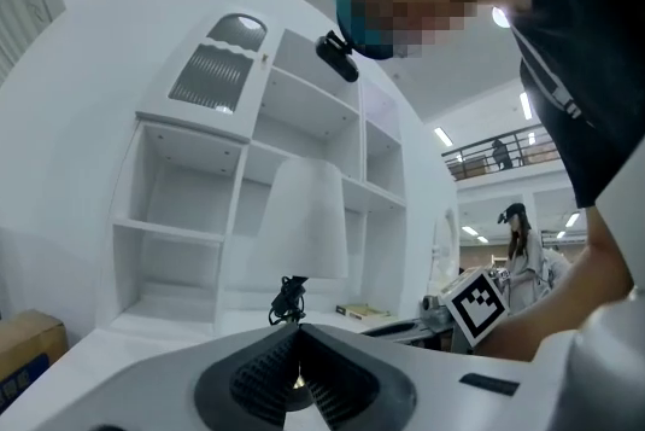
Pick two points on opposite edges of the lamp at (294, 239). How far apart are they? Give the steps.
Real size ≈ 12.1 cm
Edge pixels: (258, 242), (345, 236)
Apparent size = √((345 − 258)² + (242 − 236)²) = 87 px
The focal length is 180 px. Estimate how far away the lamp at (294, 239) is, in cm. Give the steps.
Depth = focal length × real size / apparent size = 180 × 12.1 / 87 = 25.0 cm
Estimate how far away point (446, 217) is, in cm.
148.3
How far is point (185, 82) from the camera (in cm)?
34.5
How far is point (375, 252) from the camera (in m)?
0.842
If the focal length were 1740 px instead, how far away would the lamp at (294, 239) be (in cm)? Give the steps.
Depth = focal length × real size / apparent size = 1740 × 12.1 / 87 = 242.0 cm
